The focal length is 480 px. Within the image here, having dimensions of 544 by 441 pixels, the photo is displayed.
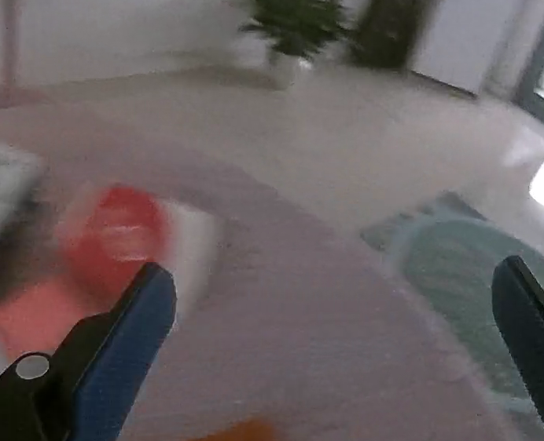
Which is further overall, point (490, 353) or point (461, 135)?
point (461, 135)

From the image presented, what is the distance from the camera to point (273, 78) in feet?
6.86

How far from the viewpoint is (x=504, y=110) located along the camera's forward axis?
2.66 meters

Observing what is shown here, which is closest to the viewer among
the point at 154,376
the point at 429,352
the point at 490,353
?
the point at 154,376

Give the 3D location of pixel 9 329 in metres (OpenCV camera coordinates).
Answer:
(-0.119, 0.053, 0.193)

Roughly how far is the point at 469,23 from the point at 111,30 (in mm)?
1898

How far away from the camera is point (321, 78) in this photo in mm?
2269

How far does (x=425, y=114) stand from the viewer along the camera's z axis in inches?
89.57

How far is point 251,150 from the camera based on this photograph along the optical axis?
66.09 inches

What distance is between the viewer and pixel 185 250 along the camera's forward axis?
26.4cm

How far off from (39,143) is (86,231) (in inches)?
4.80

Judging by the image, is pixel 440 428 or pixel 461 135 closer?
pixel 440 428

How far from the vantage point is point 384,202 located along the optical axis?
1644mm

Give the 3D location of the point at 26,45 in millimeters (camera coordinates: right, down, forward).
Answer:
(-901, -582, 1487)

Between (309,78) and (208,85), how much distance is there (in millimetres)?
550

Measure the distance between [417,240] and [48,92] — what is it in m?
1.57

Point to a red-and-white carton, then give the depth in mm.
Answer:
[130, 234], 239 mm

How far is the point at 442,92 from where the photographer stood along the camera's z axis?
2.57 metres

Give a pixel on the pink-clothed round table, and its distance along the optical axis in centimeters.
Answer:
[335,328], 27.0 centimeters
